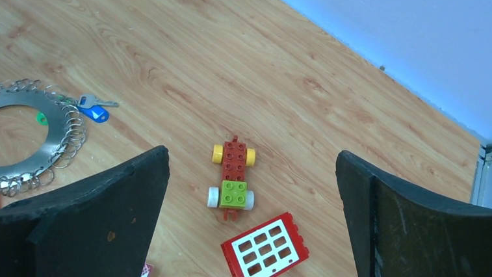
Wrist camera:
**Question:** How far apart sideways are the gripper tips and the white grid seen at (264, 246), and in what direction? [mm]
**Answer:** Estimate: 8 millimeters to the right.

**Question:** Is the gripper currently to the right of the yellow-red-green toy car seen at (234, 179), so that it must move left? Reply YES or NO.
**Answer:** YES.

**Question:** Given the gripper's current pointing direction, how far ahead of the fingertips is the white grid seen at (264, 246)? [mm]
**Answer:** 21 millimeters from the fingertips.

**Question:** What's the approach-axis offset to the yellow-red-green toy car seen at (234, 179) from the fingertips? [mm]
**Answer:** Approximately 101 millimeters.

